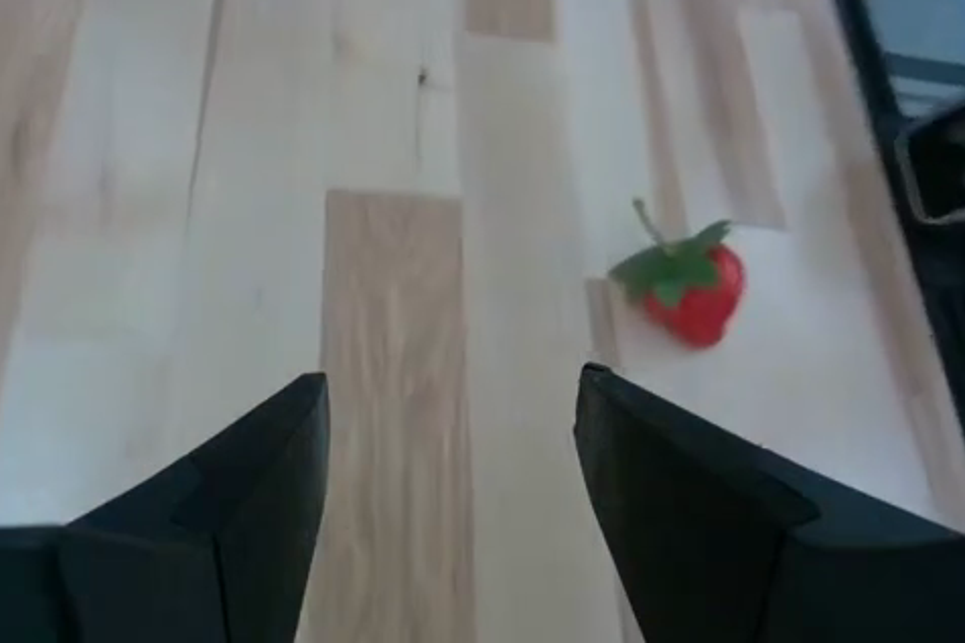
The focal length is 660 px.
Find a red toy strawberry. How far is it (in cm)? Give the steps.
Location: (686, 276)
Endpoints: (630, 258), (741, 294)
Size in pixels = √((741 - 630)² + (294 - 258)²) = 117 px
Physical size ≈ 3.6 cm
Distance from the camera = focal length × physical size / size in pixels = 660 × 3.6 / 117 = 20.3 cm
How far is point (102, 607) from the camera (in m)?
0.04
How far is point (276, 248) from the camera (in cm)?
20.9
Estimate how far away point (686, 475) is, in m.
0.07
